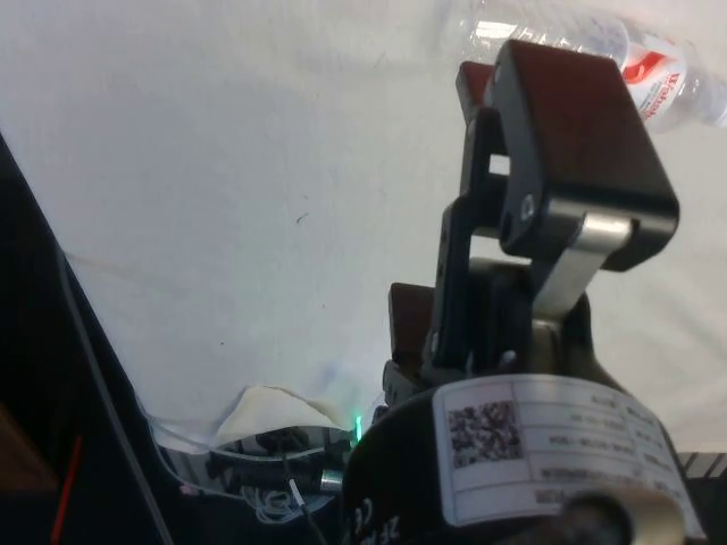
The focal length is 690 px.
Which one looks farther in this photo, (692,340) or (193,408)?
(193,408)

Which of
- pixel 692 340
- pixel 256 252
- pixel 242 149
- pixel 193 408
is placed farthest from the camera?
pixel 193 408

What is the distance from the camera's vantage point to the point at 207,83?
524mm

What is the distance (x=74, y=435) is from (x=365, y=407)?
59.5cm

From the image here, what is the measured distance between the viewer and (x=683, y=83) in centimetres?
46.8

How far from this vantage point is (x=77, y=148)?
56.9 cm

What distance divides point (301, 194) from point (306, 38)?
14.9cm

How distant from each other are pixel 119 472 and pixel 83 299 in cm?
50.0

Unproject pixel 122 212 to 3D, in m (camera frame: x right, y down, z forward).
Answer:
(-0.218, -0.064, 0.622)

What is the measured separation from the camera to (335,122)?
553 mm

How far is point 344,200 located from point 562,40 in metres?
0.24

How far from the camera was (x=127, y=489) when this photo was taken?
1093mm

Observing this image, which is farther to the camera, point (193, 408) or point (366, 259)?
point (193, 408)

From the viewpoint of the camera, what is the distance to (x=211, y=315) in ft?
2.40

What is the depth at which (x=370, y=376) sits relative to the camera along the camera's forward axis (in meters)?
0.79

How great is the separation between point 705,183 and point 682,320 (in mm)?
197

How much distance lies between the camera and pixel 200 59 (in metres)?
0.51

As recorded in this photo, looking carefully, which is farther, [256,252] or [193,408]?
[193,408]

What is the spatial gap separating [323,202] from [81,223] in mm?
221

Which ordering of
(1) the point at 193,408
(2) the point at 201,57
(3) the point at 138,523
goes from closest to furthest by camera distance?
(2) the point at 201,57
(1) the point at 193,408
(3) the point at 138,523

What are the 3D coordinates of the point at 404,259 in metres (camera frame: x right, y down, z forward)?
(0.038, -0.025, 0.673)

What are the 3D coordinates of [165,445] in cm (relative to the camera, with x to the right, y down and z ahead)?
(-26.7, 21.4, 92.3)

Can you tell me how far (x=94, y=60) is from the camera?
1.669 feet
